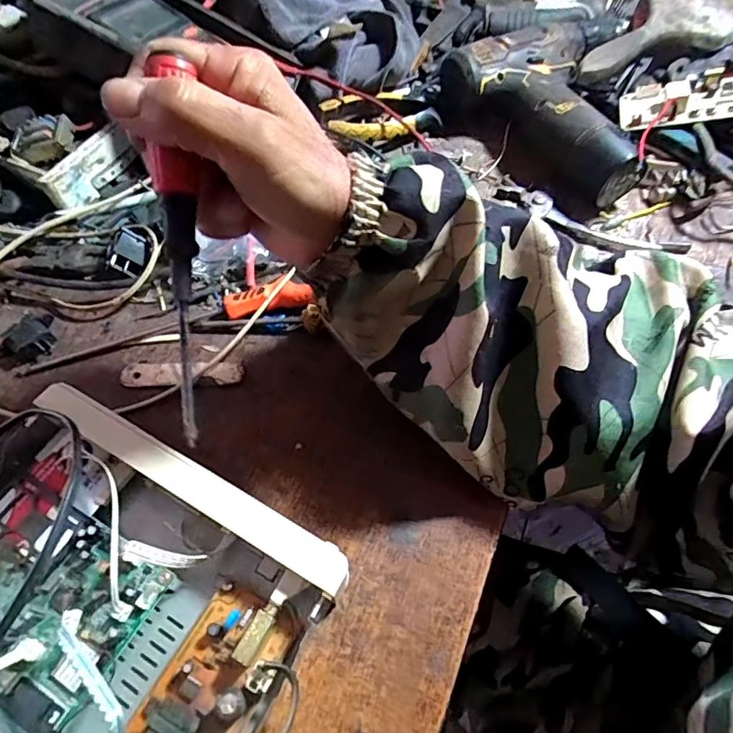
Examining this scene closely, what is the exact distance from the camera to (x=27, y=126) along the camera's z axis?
43.8 cm

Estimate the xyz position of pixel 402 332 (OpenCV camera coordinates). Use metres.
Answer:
(0.020, -0.019, 0.270)

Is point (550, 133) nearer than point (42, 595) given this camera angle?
No

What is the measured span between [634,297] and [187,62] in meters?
0.278

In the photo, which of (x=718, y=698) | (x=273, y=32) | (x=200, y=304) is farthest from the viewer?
(x=273, y=32)

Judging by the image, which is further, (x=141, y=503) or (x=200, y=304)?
(x=200, y=304)

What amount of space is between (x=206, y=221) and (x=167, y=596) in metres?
0.212

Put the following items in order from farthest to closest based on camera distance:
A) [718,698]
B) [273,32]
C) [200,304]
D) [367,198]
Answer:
1. [273,32]
2. [200,304]
3. [718,698]
4. [367,198]

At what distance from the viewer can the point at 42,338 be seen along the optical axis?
1.217 ft

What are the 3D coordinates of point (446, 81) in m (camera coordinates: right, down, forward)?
(0.075, -0.265, 0.459)

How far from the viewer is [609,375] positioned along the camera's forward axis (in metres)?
0.280

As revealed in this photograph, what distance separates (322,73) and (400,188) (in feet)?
0.938

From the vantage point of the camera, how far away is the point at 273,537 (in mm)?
269

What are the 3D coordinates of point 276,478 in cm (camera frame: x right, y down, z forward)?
(-5.9, 7.3, 32.3)

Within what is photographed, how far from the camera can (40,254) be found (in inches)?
16.50

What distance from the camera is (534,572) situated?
56.2 centimetres

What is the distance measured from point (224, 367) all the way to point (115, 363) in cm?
8.3

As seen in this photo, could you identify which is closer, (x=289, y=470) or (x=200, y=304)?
(x=289, y=470)

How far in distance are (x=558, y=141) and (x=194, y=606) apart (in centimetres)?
42.7

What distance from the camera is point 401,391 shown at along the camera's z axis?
0.284 meters

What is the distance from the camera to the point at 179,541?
302 millimetres

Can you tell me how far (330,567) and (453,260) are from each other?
17.3cm

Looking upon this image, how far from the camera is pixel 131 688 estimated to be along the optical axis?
262 mm
